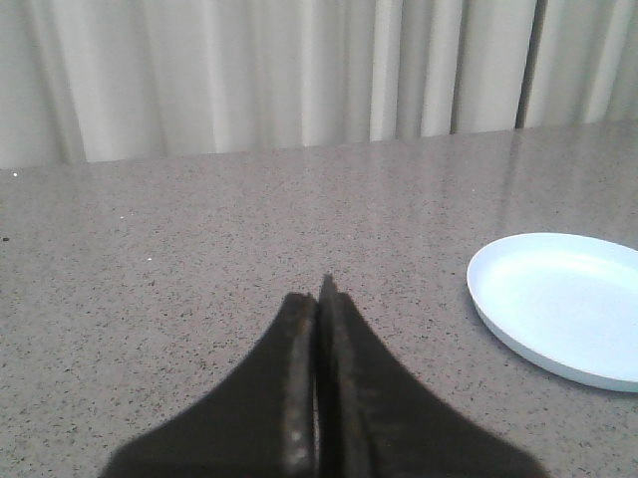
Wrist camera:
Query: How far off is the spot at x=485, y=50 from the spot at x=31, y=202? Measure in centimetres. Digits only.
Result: 66.9
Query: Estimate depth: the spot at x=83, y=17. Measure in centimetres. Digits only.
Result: 62.3
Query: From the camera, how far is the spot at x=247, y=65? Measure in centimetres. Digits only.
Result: 70.0
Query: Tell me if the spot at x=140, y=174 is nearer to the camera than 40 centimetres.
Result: No
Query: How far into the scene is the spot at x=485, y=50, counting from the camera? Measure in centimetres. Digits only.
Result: 75.6
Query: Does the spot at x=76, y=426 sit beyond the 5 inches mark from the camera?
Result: Yes
